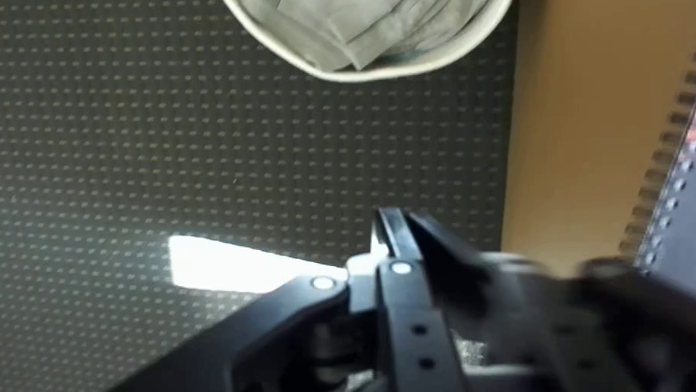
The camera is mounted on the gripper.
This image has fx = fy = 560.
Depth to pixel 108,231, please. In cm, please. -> The distance between the lens and pixel 108,231 is 110.4 cm.
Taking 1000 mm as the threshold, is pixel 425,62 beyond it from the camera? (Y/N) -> N.
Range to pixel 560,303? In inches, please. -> From the viewpoint of this photo, pixel 560,303 is 4.5 in away.
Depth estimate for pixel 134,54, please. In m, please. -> The depth of pixel 134,54 is 0.979 m.
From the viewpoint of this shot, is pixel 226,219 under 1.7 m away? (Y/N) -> Y.
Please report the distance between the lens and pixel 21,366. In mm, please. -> Pixel 21,366 has a depth from the camera of 1255 mm.
